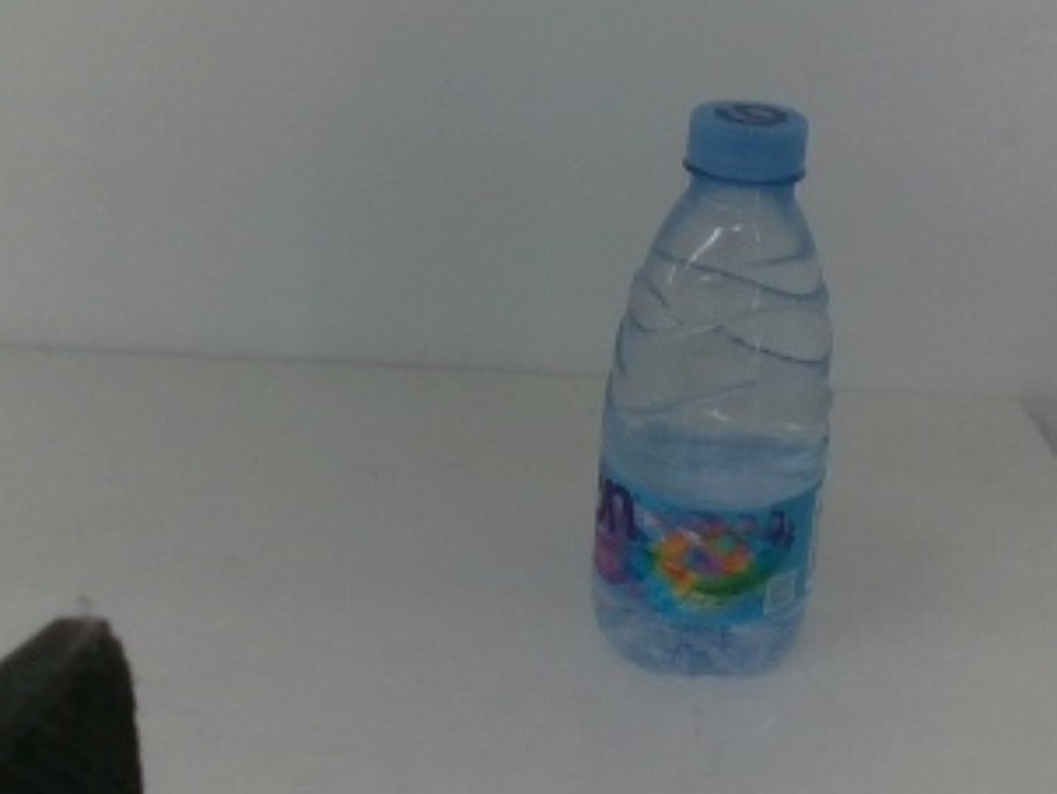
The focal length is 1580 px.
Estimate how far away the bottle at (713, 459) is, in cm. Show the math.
Actual size ~ 16.6 cm
Endpoints: (697, 673), (741, 101)
Size in the image = sqrt((741 - 697)**2 + (673 - 101)**2) = 574 px
Depth = focal length * actual size / size in the image = 1580 * 16.6 / 574 = 45.7 cm
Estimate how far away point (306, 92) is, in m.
0.616
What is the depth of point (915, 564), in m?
0.548
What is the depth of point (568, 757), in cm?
44.2
